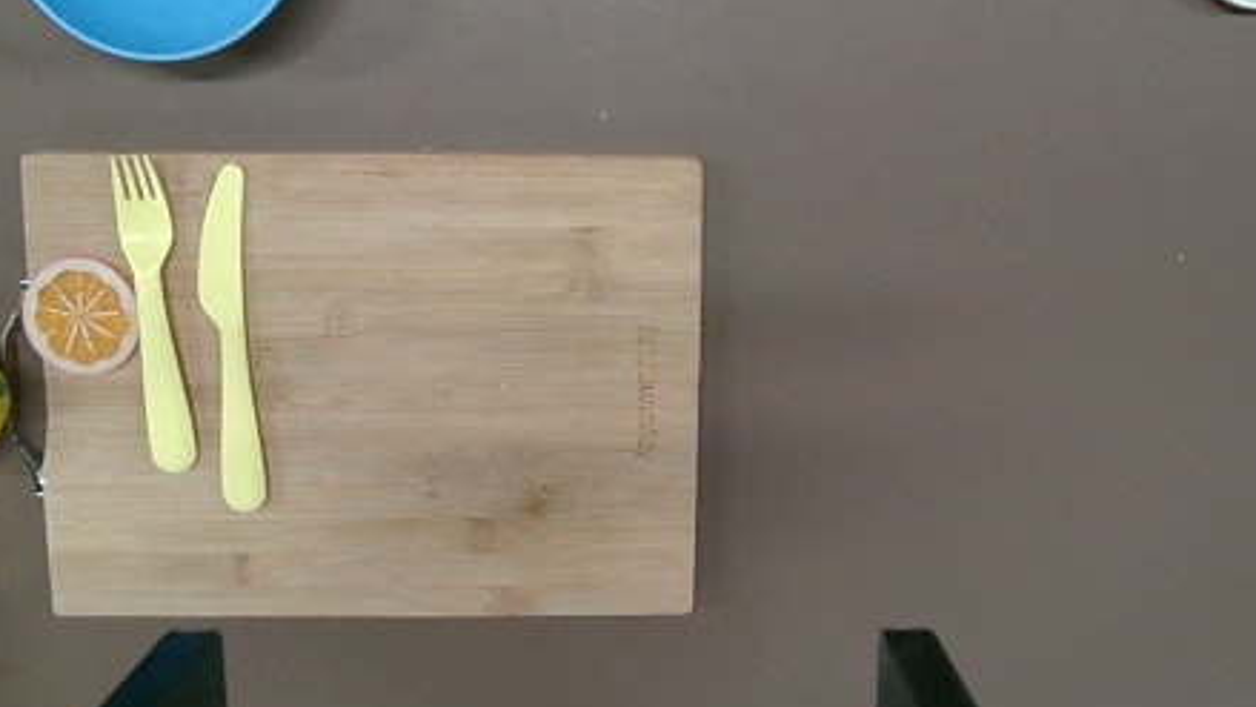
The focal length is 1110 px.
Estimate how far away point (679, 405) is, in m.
0.563
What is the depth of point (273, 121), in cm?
54.7
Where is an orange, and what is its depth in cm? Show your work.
Pixel: (78, 301)
Endpoints: (78, 259), (78, 373)
Apparent span = 373 − 259 = 114 px
Physical span ≈ 5.7 cm
Distance from the camera = focal length × physical span / apparent span = 1110 × 5.7 / 114 = 55.5 cm
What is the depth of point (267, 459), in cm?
55.8
